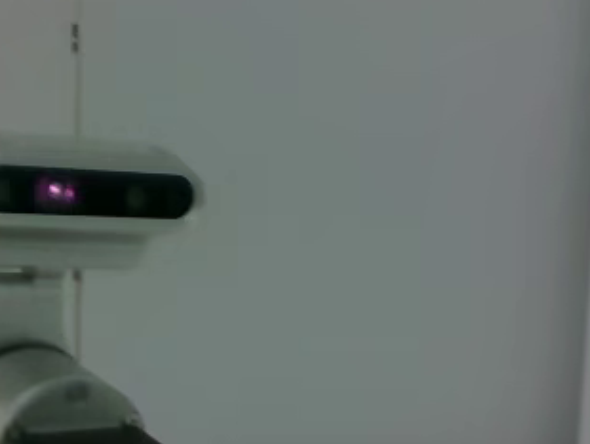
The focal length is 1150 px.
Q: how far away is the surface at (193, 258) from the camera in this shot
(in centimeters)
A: Around 74.9 cm.
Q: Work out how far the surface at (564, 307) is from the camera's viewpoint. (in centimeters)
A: Around 82.2 cm.
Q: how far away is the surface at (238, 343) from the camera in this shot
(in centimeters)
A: Around 76.7 cm.
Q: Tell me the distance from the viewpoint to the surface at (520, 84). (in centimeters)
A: Around 78.6 cm.
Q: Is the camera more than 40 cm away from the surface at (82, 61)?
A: Yes.
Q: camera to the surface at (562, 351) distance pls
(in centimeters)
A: Around 82.7 cm.
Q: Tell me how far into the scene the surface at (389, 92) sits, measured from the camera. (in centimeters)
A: Around 76.4 cm.
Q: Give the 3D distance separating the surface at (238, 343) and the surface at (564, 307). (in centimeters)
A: Around 23.1 cm.
